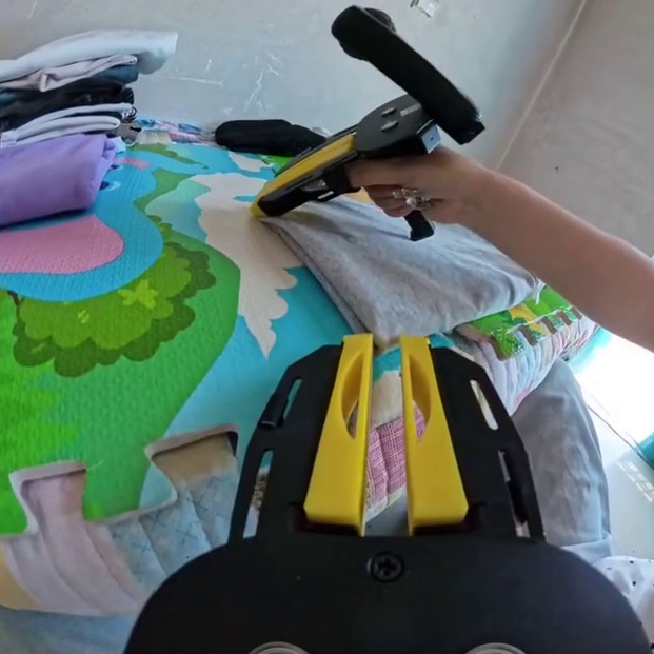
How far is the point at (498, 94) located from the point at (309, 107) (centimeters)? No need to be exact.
~111 cm

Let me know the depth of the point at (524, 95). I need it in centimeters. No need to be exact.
~117 cm

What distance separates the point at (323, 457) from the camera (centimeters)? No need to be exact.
~7 cm

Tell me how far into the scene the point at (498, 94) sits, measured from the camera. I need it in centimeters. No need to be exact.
~113 cm

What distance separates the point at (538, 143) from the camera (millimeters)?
~1294 mm

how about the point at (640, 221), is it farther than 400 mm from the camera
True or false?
true

